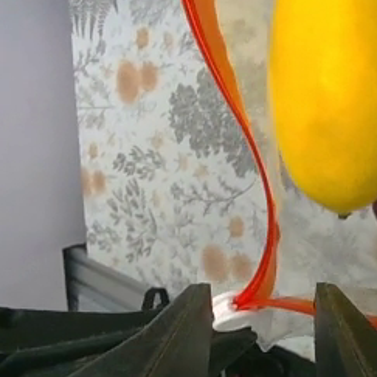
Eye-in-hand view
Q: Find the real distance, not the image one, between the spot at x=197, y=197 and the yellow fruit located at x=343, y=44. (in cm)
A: 40.9 cm
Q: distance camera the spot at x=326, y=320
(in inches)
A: 4.6 in
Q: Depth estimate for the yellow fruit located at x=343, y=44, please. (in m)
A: 0.200 m
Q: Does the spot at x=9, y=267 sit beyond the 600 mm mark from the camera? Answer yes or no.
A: Yes
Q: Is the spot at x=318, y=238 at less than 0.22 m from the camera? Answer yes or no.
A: No
